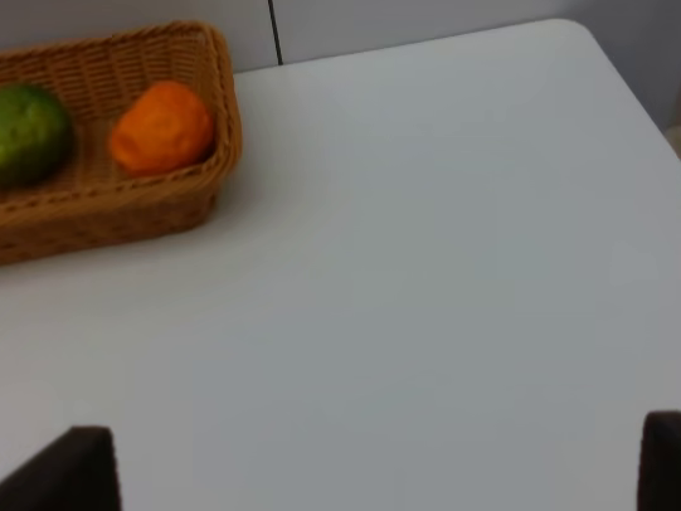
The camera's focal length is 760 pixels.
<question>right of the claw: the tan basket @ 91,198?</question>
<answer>No.</answer>
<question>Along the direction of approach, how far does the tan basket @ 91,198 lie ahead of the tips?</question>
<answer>I'd say 365mm.</answer>
